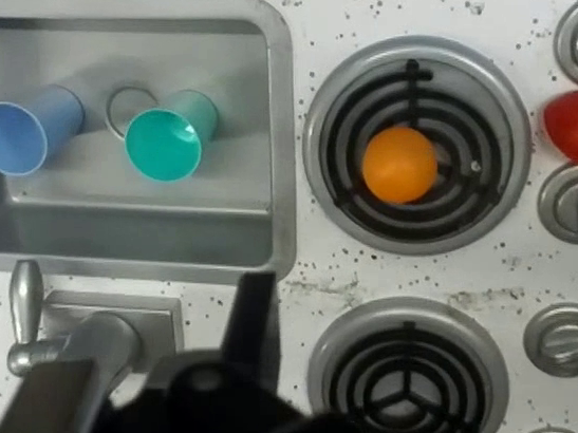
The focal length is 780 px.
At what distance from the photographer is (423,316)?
502 millimetres

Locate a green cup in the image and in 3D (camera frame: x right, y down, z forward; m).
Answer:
[172, 137], at (-0.073, -0.050, 0.505)

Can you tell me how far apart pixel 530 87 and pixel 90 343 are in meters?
0.324

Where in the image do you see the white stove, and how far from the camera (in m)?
[468, 274], 0.493 m

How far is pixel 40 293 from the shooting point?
53.3 cm

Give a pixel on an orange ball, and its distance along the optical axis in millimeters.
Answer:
[401,165], 429 millimeters

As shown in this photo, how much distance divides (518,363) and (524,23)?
8.82 inches

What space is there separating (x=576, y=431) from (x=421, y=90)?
0.860ft

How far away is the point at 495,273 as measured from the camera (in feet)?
1.603

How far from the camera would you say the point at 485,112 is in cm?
44.6

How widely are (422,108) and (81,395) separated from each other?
1.222 ft

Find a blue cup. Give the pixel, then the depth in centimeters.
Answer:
(26, 131), 52.3 centimeters

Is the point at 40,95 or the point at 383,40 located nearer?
the point at 383,40

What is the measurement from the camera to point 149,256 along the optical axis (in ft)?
1.786

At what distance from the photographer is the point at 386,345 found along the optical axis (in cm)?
51.2

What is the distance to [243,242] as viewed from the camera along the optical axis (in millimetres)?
546

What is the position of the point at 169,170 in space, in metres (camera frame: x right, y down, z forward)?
(-0.076, -0.030, 0.510)

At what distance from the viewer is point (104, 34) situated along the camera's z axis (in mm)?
554

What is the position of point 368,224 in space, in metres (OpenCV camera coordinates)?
(0.050, 0.005, 0.480)

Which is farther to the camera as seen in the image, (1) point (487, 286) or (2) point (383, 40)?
(1) point (487, 286)

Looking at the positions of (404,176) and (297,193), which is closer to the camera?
(404,176)

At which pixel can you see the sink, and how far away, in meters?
(281, 137), 0.485 meters
